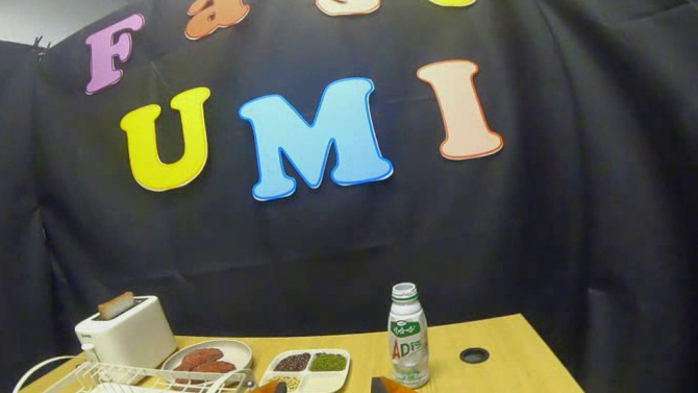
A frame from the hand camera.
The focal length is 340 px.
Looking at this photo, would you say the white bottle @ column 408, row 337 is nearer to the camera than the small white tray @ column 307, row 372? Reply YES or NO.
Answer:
YES.
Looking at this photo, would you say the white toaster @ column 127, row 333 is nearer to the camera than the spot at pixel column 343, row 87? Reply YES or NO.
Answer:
YES.
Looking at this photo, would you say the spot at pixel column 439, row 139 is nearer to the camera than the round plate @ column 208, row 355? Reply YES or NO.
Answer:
NO.
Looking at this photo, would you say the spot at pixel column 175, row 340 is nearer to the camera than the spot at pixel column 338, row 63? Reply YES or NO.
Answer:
YES.
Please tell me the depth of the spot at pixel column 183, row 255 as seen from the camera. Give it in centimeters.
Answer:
83.3 centimeters.
